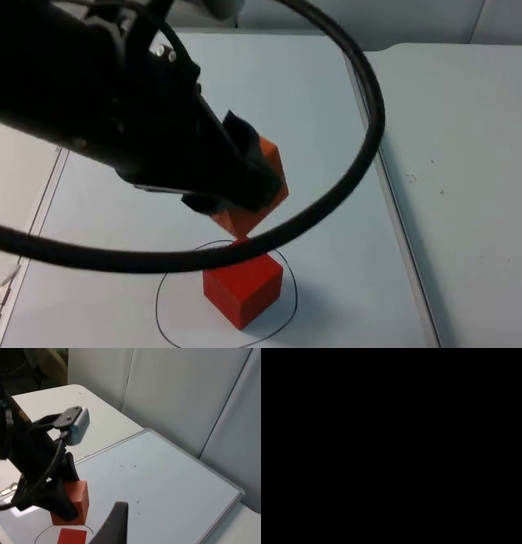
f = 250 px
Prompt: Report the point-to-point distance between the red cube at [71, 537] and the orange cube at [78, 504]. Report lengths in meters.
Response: approx. 0.115 m

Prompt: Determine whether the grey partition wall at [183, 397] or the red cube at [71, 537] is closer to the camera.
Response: the red cube

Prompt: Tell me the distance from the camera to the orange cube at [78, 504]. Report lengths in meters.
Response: approx. 0.373 m

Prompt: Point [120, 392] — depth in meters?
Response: approx. 1.044 m

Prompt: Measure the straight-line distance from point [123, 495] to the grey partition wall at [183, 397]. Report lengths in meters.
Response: approx. 0.399 m

